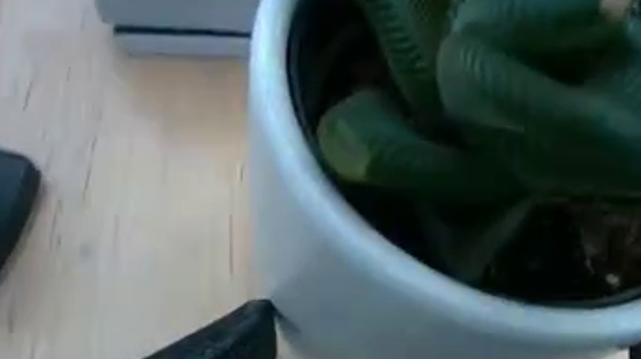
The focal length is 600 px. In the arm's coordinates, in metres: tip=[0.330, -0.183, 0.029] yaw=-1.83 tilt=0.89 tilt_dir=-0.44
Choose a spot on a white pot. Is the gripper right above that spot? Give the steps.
White pot: at (415, 348)
Spot straight below the gripper: (436, 332)
Error right in the image ≈ -0.012 m
Error up in the image ≈ -0.014 m
Image right, in the arm's axes = (cos(yaw), sin(yaw)) = (cos(-1.83), sin(-1.83)) = (-0.256, -0.967)
Image up, in the arm's axes = (-sin(yaw), cos(yaw)) = (0.967, -0.256)
Move = error right · image right + error up · image up = -0.012 · (-0.256, -0.967) + (-0.014) · (0.967, -0.256) = (-0.010, 0.015) m
New position = tip + move = (0.330, -0.183) + (-0.010, 0.015) = (0.320, -0.168) m
Length of the move = √((-0.010)² + 0.015²) = 0.018 m
Lined up (within 0.02 m)? 0.018 < 0.02, so yes
